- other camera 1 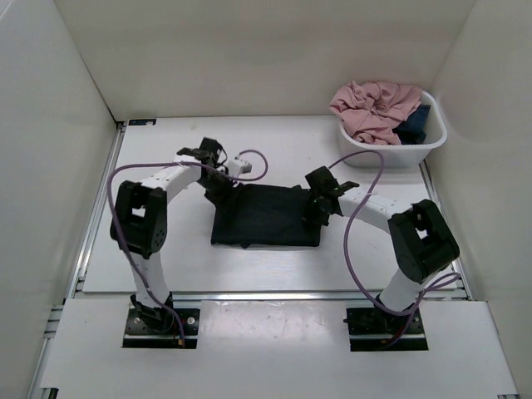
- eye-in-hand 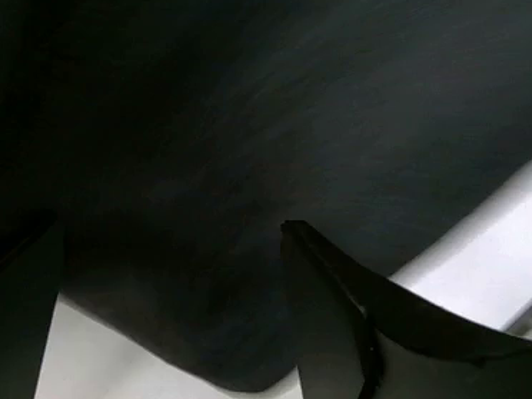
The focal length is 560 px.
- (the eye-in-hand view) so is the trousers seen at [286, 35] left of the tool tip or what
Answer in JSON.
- {"answer": false}
